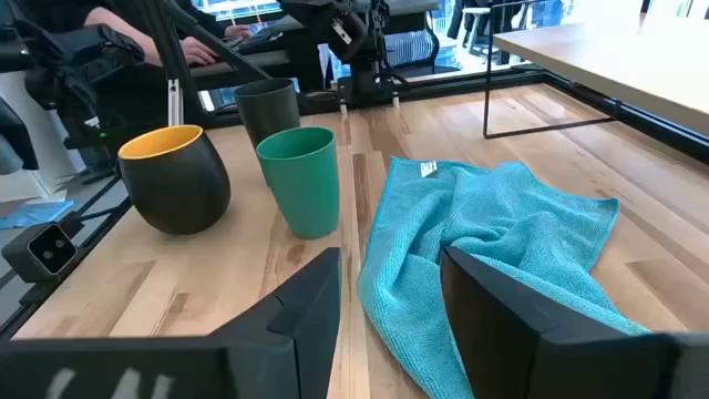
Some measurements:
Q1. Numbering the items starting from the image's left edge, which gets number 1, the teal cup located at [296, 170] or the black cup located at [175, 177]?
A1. the black cup

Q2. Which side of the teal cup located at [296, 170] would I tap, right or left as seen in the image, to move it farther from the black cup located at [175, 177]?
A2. left

